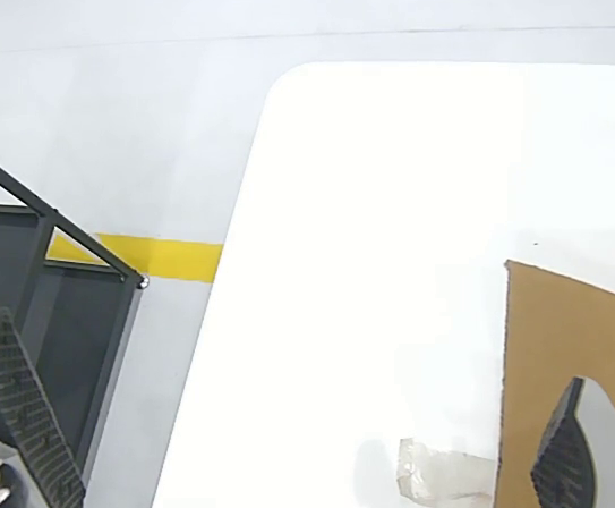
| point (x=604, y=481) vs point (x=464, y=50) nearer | point (x=604, y=481) |
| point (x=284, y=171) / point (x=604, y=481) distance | 500 mm |
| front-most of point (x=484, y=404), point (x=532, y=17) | point (x=484, y=404) |
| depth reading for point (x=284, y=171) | 571 mm |
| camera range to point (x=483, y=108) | 554 mm |
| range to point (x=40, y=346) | 1161 mm |
